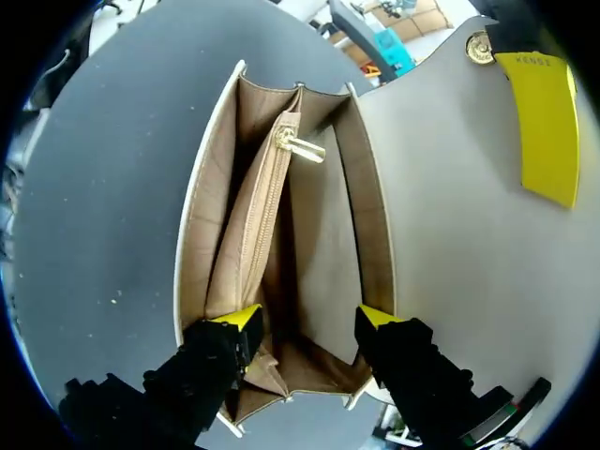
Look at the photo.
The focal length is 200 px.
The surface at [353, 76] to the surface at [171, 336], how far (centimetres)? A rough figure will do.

Roughly 63 centimetres

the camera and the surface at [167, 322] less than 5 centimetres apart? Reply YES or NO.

NO

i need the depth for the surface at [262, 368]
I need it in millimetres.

Roughly 86 millimetres

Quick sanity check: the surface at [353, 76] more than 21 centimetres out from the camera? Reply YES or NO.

YES

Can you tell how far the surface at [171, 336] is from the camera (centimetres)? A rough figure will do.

Roughly 12 centimetres

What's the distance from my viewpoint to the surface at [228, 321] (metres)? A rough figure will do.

Roughly 0.08 metres

